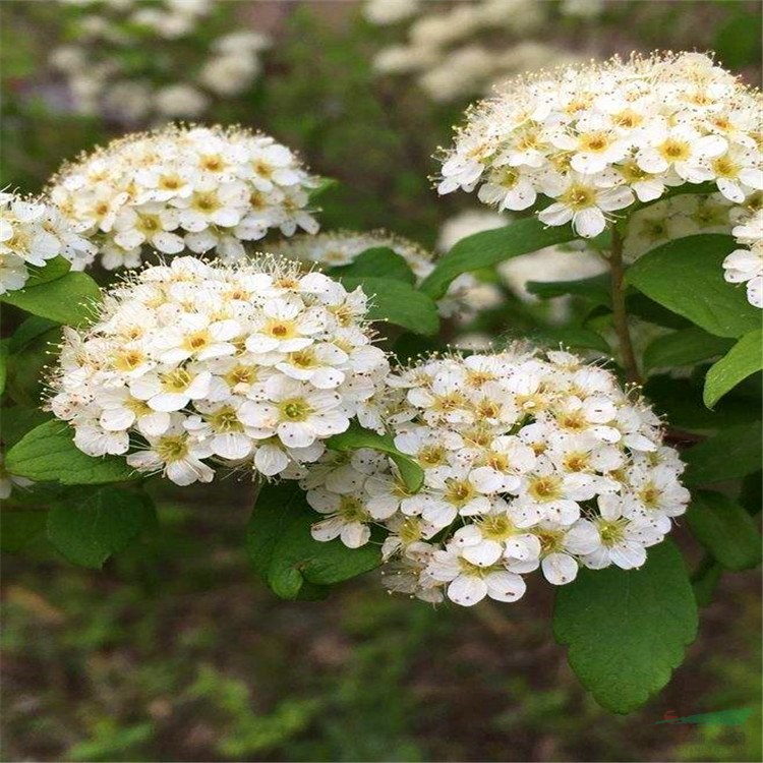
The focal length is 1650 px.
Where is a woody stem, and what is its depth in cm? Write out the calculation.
Pixel: (622, 309)
Endpoints: (613, 228), (630, 380)
Apparent span = sqrt((630 - 613)^2 + (380 - 228)^2) = 153 px
Real span: about 2.0 cm
Distance = focal length * real span / apparent span = 1650 * 2.0 / 153 = 21.6 cm
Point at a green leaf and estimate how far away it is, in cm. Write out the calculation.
Pixel: (627, 628)
Endpoints: (590, 691), (673, 546)
Apparent span = sqrt((673 - 590)^2 + (691 - 546)^2) = 167 px
Real span: about 1.9 cm
Distance = focal length * real span / apparent span = 1650 * 1.9 / 167 = 18.8 cm
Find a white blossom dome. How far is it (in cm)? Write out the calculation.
Pixel: (507, 477)
Endpoints: (308, 502), (678, 456)
Apparent span = sqrt((678 - 308)^2 + (502 - 456)^2) = 373 px
Real span: about 4.2 cm
Distance = focal length * real span / apparent span = 1650 * 4.2 / 373 = 18.6 cm
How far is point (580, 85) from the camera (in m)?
0.20
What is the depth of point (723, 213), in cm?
21.2
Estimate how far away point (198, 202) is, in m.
0.21
